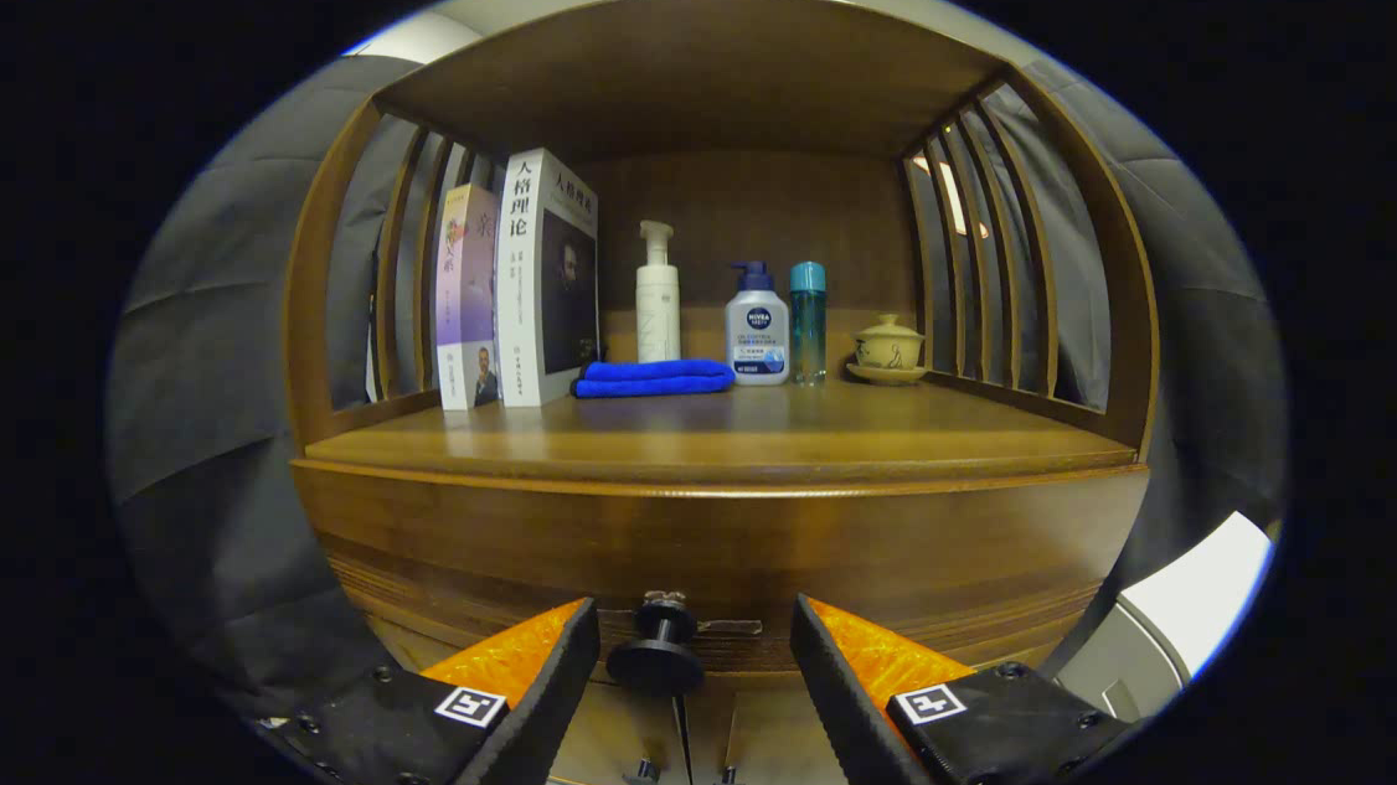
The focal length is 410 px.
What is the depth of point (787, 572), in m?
0.14
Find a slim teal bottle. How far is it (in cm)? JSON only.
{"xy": [809, 368], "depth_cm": 38.7}
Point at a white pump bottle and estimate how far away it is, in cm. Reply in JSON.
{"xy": [655, 275], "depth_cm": 36.7}
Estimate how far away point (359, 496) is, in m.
0.16
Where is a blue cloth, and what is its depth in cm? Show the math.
Position in the image: (666, 377)
Edges: (578, 380), (733, 376)
Size in the image = √((733 − 578)² + (380 − 376)²) = 155 px
Real size ≈ 13.1 cm
Distance from the camera = focal length × real size / size in the image = 410 × 13.1 / 155 = 34.7 cm
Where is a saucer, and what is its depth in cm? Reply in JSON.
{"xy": [881, 375], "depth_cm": 37.3}
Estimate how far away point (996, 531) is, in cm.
13.2
